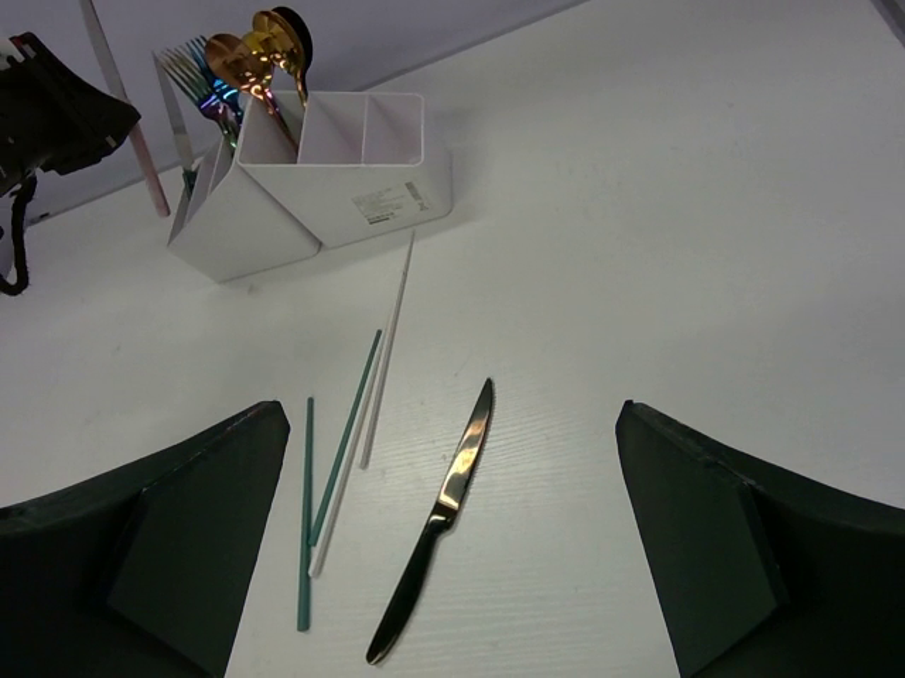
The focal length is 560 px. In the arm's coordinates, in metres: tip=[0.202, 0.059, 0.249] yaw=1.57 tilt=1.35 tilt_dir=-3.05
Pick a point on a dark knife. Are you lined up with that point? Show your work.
Dark knife: pixel (440, 516)
Where the gripper would land if lowered straight down: (599, 536)
Error right in the image ~ -0.110 m
Error up in the image ~ 0.019 m
Image right, in the arm's axes = (cos(yaw), sin(yaw)) = (cos(1.57), sin(1.57)) = (0.001, 1.000)
Image up, in the arm's axes = (-sin(yaw), cos(yaw)) = (-1.000, 0.001)
Move = error right * image right + error up * image up = -0.110 * (0.001, 1.000) + 0.019 * (-1.000, 0.001) = (-0.019, -0.110) m
Target = tip + move = (0.202, 0.059) + (-0.019, -0.110) = (0.183, -0.051) m
Length of the move = sqrt((-0.019)**2 + (-0.110)**2) = 0.112 m
Lined up (within 0.02 m)? 0.112 >= 0.02, so no
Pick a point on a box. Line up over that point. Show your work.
Box: pixel (340, 184)
Where the gripper would land if lowered straight down: (599, 536)
Error right in the image ~ -0.177 m
Error up in the image ~ 0.293 m
Image right, in the arm's axes = (cos(yaw), sin(yaw)) = (cos(1.57), sin(1.57)) = (0.001, 1.000)
Image up, in the arm's axes = (-sin(yaw), cos(yaw)) = (-1.000, 0.001)
Move = error right * image right + error up * image up = -0.177 * (0.001, 1.000) + 0.293 * (-1.000, 0.001) = (-0.293, -0.177) m
Target = tip + move = (0.202, 0.059) + (-0.293, -0.177) = (-0.091, -0.118) m
Length of the move = sqrt((-0.293)**2 + (-0.177)**2) = 0.342 m
Already lined up (within 0.02 m)? 0.342 >= 0.02, so no
